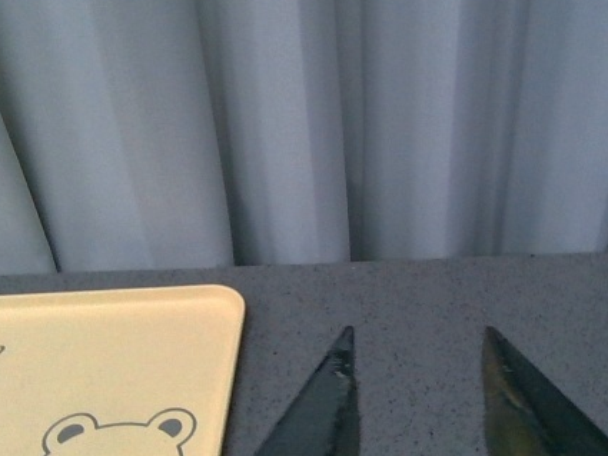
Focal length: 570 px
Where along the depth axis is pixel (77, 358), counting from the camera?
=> About 45.2 cm from the camera.
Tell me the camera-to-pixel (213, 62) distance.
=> 48.2 cm.
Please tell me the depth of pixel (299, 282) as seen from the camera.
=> Approximately 51.6 cm.
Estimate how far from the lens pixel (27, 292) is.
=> I'd estimate 53.3 cm.
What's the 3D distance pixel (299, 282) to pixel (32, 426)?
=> ~22.8 cm
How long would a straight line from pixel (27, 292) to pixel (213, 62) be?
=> 26.4 cm
